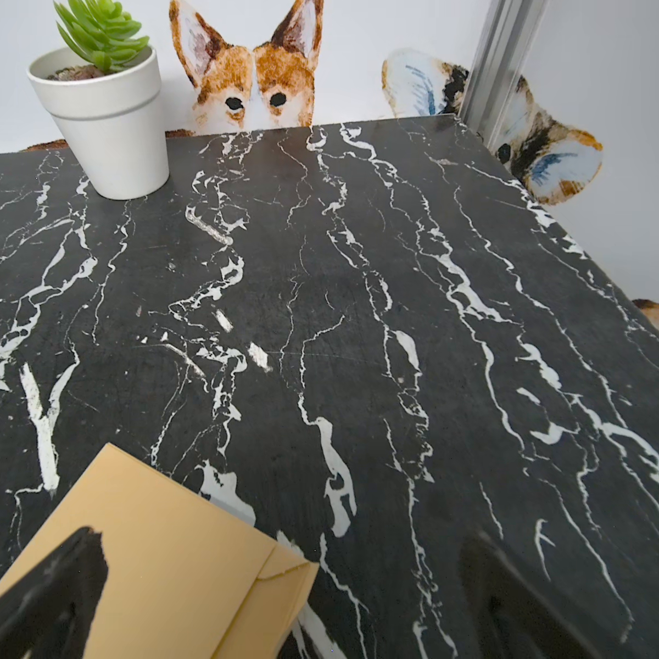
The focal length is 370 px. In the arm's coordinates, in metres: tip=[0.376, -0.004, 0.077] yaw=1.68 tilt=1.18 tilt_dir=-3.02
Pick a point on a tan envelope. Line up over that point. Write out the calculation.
Tan envelope: pixel (158, 548)
Spot straight below the gripper: (288, 588)
Offset right in the image ≈ -0.054 m
Offset up in the image ≈ 0.014 m
Image right, in the arm's axes = (cos(yaw), sin(yaw)) = (cos(1.68), sin(1.68)) = (-0.109, 0.994)
Image up, in the arm's axes = (-sin(yaw), cos(yaw)) = (-0.994, -0.109)
Move = offset right × image right + offset up × image up = -0.054 × (-0.109, 0.994) + 0.014 × (-0.994, -0.109) = (-0.008, -0.055) m
Target = tip + move = (0.376, -0.004) + (-0.008, -0.055) = (0.368, -0.059) m
Distance to move = √((-0.008)² + (-0.055)²) = 0.056 m
Lined up before moving (within 0.02 m)? 0.056 ≥ 0.02, so no
